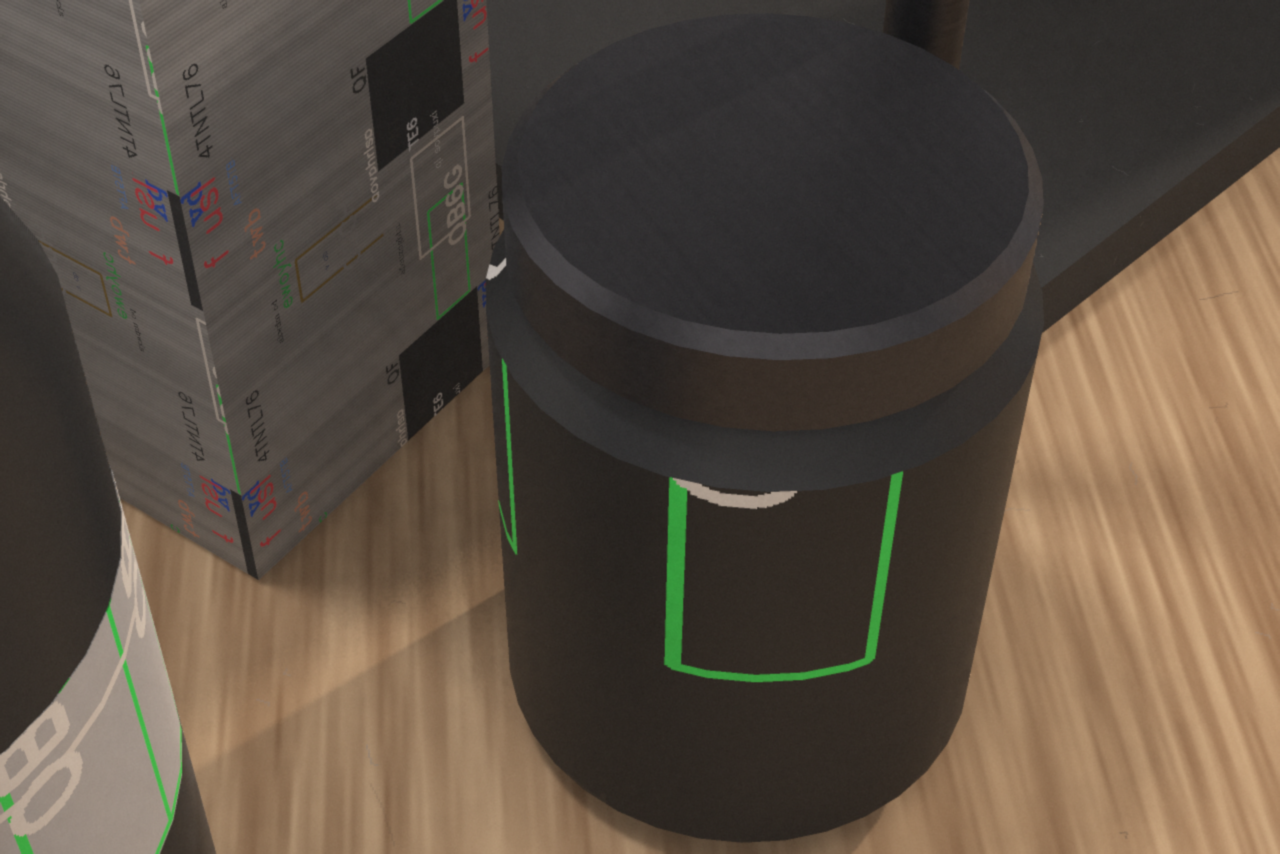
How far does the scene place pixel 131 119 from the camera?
0.831 feet

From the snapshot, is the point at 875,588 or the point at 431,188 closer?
the point at 875,588

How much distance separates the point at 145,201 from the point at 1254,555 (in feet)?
0.599

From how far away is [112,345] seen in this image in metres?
0.294

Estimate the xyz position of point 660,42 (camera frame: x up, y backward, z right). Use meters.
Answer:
(0.048, -0.249, 0.003)

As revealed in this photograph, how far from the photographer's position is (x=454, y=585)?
12.39 inches

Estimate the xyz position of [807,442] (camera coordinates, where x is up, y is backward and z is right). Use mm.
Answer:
(-2, -223, 19)

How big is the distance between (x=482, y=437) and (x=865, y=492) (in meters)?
0.124

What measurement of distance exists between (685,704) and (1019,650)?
0.075 meters

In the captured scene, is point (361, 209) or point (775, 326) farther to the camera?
point (361, 209)

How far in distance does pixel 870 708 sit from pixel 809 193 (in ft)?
0.234

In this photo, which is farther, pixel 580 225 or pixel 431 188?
pixel 431 188

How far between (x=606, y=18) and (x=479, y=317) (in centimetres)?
9.2

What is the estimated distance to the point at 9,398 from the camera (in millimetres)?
144

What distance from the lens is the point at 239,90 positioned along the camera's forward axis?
25.9 cm

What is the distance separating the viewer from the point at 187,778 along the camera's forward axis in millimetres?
195

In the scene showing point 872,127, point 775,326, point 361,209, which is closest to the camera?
point 775,326

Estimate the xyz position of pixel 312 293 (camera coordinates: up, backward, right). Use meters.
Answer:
(0.020, -0.293, -0.049)

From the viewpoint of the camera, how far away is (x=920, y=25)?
26.2cm

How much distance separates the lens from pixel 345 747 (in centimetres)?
29.3

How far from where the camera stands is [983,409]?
23.1 cm

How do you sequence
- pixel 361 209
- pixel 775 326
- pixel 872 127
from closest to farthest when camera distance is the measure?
pixel 775 326, pixel 872 127, pixel 361 209

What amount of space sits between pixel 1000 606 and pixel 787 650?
7.9cm
